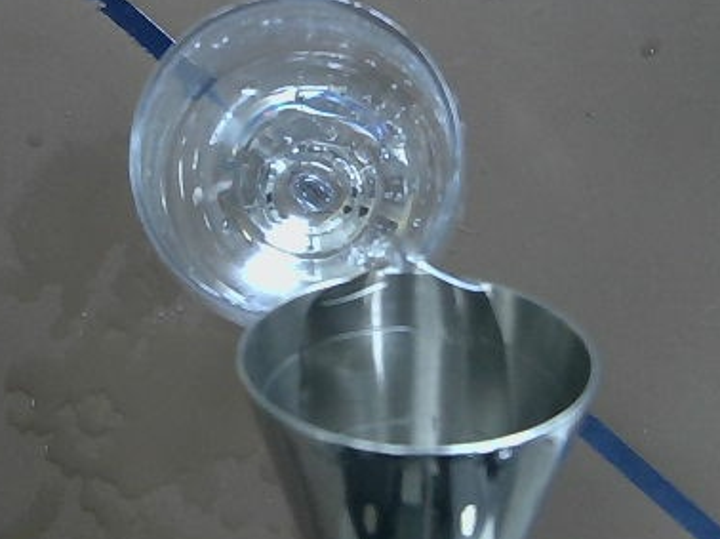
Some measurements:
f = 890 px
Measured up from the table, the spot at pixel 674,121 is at 0.0 cm.
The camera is 36.0 cm above the table.
